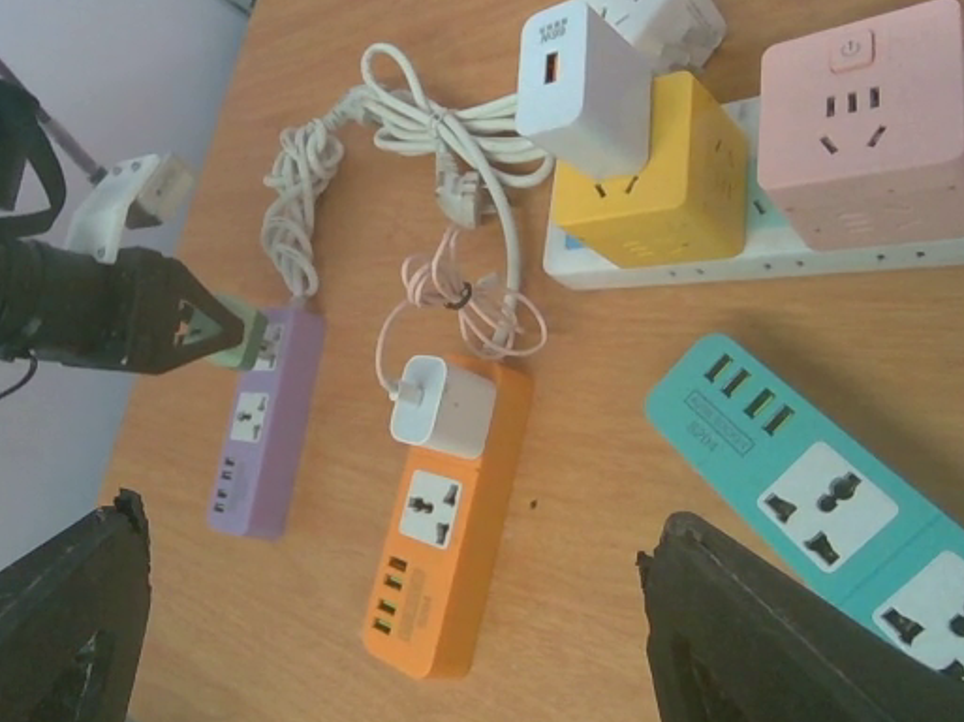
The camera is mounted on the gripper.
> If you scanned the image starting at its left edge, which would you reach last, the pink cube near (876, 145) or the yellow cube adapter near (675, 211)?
The pink cube
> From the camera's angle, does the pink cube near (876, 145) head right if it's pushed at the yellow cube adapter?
No
